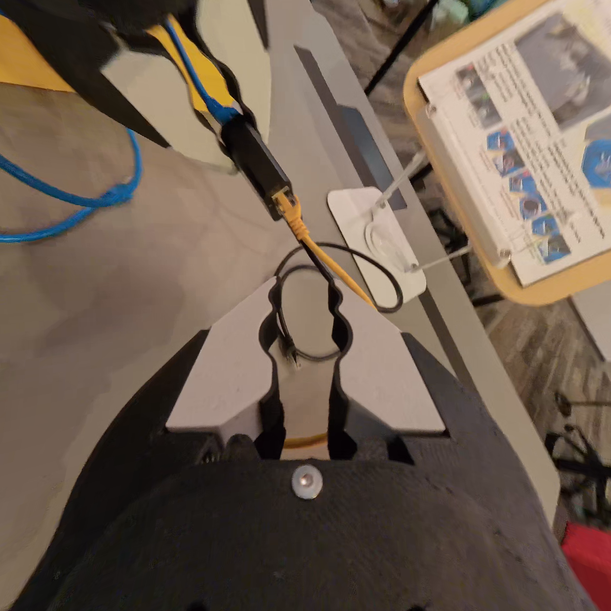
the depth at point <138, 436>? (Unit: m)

~0.061 metres

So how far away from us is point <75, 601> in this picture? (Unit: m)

~0.036 metres

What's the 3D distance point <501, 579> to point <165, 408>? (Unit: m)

~0.073 metres

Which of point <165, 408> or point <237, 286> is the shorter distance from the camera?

Point <165, 408>

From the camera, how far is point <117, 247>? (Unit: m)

~0.248 metres

